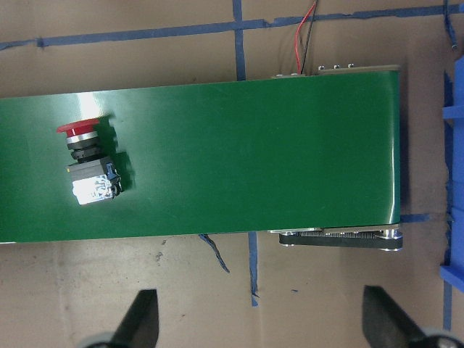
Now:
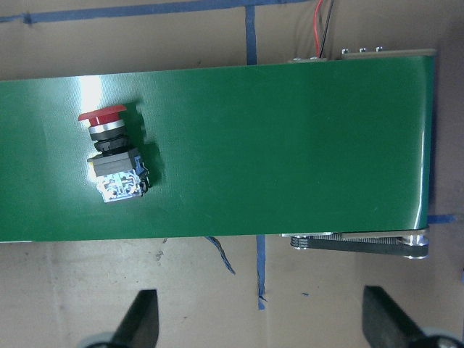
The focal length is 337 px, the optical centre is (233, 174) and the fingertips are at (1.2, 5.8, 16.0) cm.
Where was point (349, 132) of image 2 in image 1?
[325, 137]
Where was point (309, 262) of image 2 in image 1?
[298, 260]
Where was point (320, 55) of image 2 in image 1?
[301, 71]
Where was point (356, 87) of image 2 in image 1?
[331, 98]
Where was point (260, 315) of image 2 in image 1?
[254, 311]
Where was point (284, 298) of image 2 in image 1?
[276, 295]
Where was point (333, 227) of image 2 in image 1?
[315, 223]
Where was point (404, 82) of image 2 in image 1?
[373, 93]
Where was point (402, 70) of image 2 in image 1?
[371, 83]
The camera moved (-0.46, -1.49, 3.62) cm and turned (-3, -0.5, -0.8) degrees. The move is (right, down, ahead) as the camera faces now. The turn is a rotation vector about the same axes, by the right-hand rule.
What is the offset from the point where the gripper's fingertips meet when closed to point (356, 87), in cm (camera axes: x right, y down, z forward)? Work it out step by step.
Same point in image 1: (331, 98)
Lens distortion: small
With the camera's turn undone = (331, 98) rotated by (3, 0.5, 0.8) degrees = (337, 80)
Parallax in x = 337 - 356 = -19 px
Pixels from centre = 337 - 233 = 104 px
Depth = (focal length × move right - pixels from centre × move ahead) / parallax = (337 × (-0.46) - 104 × 3.62) / (-19) = (-155.02 - 376.48) / (-19) = -531.5 / (-19) = 28.0 cm
Right of the camera = (x - centre x) × depth / focal length = (356 - 233) × 28.0 / 337 = 10.2 cm
Down from the camera = (y - centre y) × depth / focal length = (87 - 174) × 28.0 / 337 = -7.2 cm
Offset = (right, down, depth) - fingertips = (10.2, -7.2, 28.0) - (1.2, 5.8, 16.0) = (9.0, -13.0, 12.0) cm
Is that point where the fingertips would close? no
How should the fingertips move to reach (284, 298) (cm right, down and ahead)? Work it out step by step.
Same point in image 1: (276, 295)
Lens distortion: small
With the camera's turn undone = (276, 295) rotated by (3, 0.5, 0.8) degrees = (277, 276)
Parallax in y = 276 - 298 = -22 px
Pixels from centre = 276 - 174 = 102 px
Depth = (focal length × move down - pixels from centre × move ahead) / parallax = (337 × (-1.49) - 102 × 3.62) / (-22) = (-502.13 - 369.24) / (-22) = -871.37 / (-22) = 39.6 cm
Right of the camera = (x - centre x) × depth / focal length = (284 - 233) × 39.6 / 337 = 6.0 cm
Down from the camera = (y - centre y) × depth / focal length = (298 - 174) × 39.6 / 337 = 14.6 cm
Offset = (right, down, depth) - fingertips = (6.0, 14.6, 39.6) - (1.2, 5.8, 16.0) = (4.8, 8.8, 23.6) cm
Is that point where the fingertips would close? no
